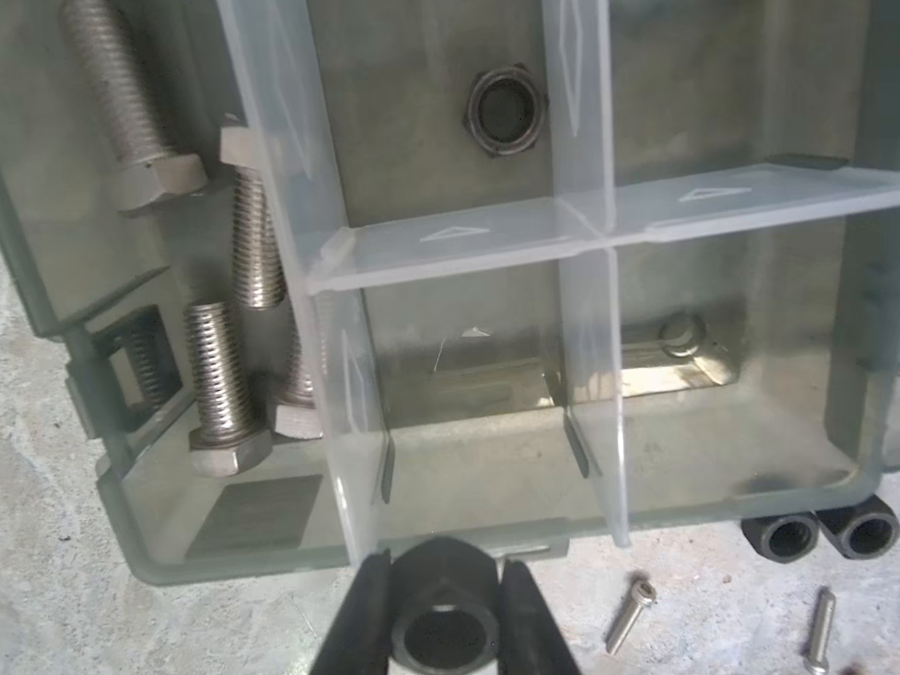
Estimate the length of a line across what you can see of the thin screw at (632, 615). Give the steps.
True size ≈ 3.5 cm
Edge pixels: (614, 655), (648, 581)
Size in pixels = sqrt((648 - 614)^2 + (655 - 581)^2) = 81 px
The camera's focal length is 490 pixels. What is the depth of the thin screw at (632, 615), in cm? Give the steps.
Distance from the camera = focal length * true size / size in pixels = 490 * 3.5 / 81 = 21.2 cm
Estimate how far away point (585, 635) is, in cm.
20.5
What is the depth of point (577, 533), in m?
0.130
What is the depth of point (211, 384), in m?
0.150
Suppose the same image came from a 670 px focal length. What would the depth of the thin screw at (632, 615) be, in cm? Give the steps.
Distance from the camera = focal length * true size / size in pixels = 670 * 3.5 / 81 = 29.0 cm
